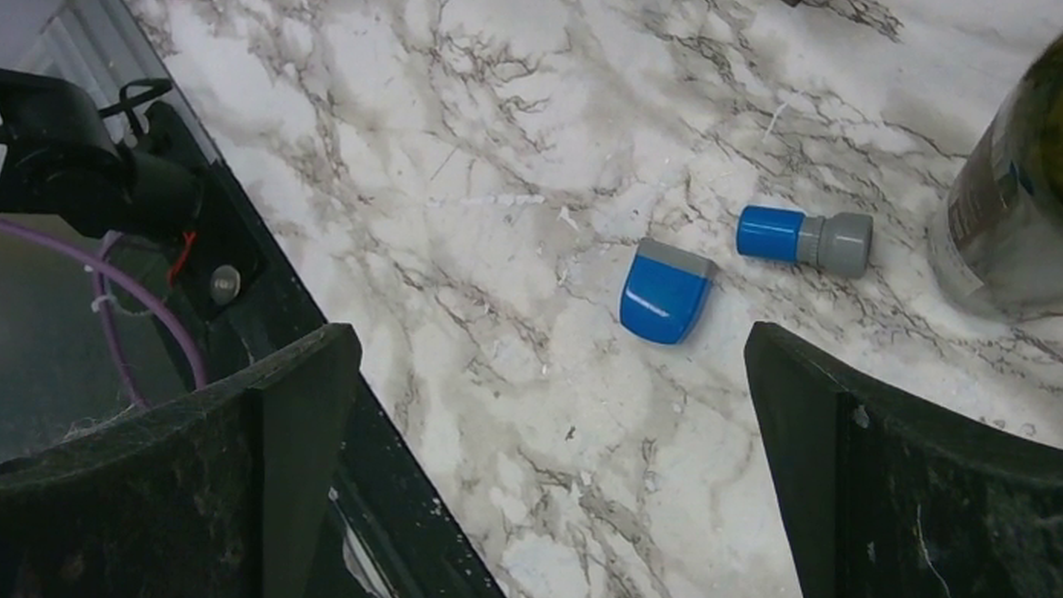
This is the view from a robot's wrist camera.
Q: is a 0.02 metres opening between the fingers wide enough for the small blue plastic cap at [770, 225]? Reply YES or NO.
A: NO
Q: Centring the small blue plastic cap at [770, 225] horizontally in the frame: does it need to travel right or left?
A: left
